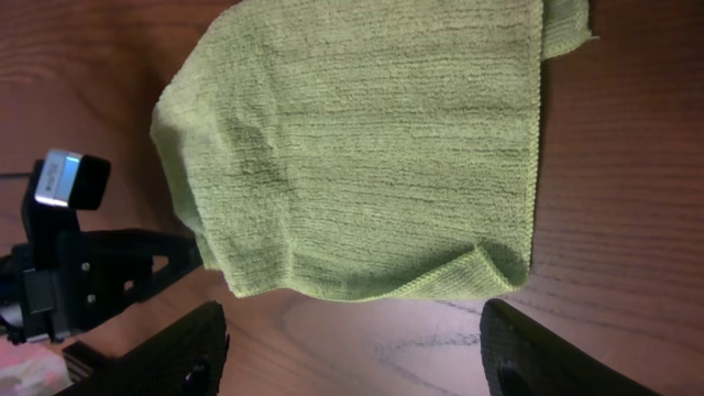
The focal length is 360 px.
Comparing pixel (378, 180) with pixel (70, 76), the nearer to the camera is pixel (378, 180).
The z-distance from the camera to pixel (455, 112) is 18.2 cm.
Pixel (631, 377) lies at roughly 17.1 cm from the camera.
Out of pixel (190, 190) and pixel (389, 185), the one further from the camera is pixel (190, 190).
